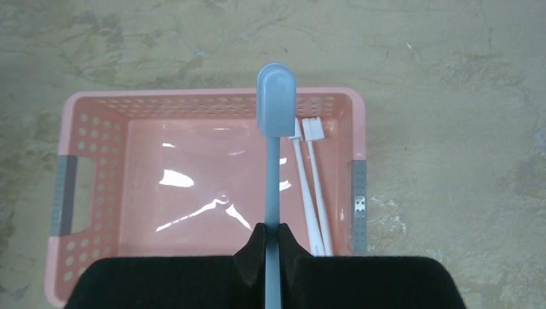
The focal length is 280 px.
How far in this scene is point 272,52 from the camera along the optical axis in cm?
34.8

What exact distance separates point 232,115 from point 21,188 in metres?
0.309

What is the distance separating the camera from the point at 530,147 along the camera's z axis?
0.300 meters

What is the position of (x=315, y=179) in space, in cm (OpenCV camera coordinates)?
(4.2, 2.4, 31.5)

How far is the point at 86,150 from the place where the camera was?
297mm

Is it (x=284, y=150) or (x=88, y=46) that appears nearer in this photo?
(x=284, y=150)

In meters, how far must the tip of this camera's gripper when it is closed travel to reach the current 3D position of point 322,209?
0.172

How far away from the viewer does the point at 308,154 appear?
12.84 inches

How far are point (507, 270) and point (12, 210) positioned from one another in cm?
60.4

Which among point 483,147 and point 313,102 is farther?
point 483,147

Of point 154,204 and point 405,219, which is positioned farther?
point 154,204

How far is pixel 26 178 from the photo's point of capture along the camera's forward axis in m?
0.373

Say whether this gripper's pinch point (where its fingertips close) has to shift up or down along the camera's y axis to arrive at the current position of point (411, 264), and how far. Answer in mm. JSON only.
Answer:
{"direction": "up", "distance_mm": 23}

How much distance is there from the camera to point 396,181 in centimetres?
31.4

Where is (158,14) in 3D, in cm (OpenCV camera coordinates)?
(-16.1, -19.4, 37.4)

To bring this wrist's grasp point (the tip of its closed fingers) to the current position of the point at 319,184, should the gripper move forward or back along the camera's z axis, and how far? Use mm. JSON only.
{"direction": "forward", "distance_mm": 167}

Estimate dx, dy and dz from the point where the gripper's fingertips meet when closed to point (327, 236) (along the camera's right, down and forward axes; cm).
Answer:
(5.6, 4.9, 15.7)

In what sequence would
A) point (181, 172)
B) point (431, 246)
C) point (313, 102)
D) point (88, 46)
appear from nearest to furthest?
point (313, 102), point (431, 246), point (181, 172), point (88, 46)

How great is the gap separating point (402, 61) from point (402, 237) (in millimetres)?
202

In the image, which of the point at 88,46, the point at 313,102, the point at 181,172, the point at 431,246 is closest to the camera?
the point at 313,102

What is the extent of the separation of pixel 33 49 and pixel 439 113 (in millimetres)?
548

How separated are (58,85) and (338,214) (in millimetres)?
412

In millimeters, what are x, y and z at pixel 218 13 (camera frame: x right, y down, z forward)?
(-78, -188, 363)

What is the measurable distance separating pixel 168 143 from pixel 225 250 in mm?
150

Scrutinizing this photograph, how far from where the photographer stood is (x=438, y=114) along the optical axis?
316 mm

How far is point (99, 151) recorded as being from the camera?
31.3cm

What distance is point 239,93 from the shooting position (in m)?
0.261
